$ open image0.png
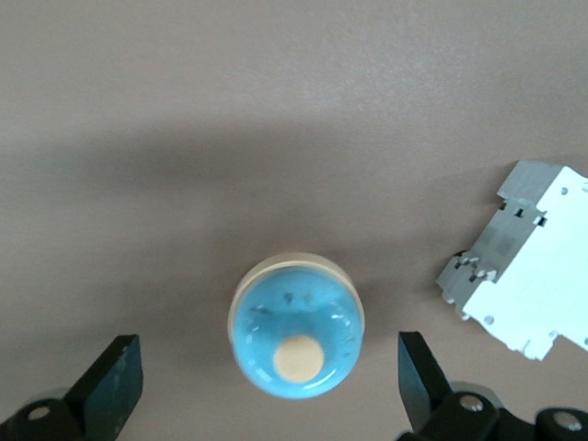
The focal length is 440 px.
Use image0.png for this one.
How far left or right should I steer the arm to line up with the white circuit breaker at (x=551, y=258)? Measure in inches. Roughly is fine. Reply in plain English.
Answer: I'd say 5 inches to the right.
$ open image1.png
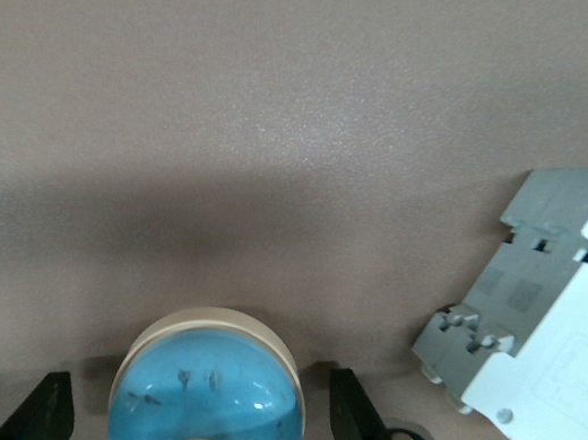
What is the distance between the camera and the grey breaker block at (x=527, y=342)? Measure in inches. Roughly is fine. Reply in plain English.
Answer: Roughly 4 inches from the viewpoint.
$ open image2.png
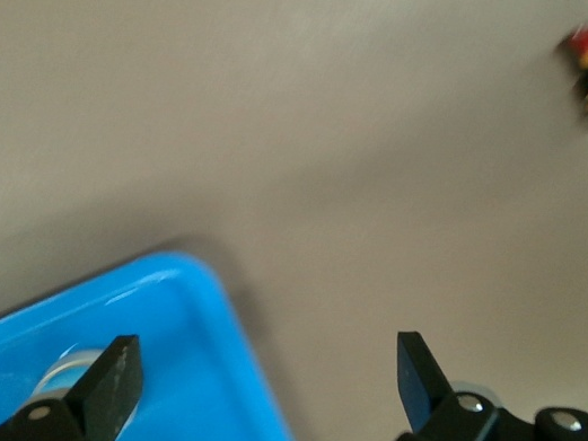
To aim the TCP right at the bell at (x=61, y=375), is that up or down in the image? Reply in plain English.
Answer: The gripper should go down.
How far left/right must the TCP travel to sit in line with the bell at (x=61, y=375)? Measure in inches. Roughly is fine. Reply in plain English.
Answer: Around 6 inches to the left.
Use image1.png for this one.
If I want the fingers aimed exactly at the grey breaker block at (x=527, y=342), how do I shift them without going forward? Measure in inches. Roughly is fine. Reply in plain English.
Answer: 3 inches to the right and 1 inch up.
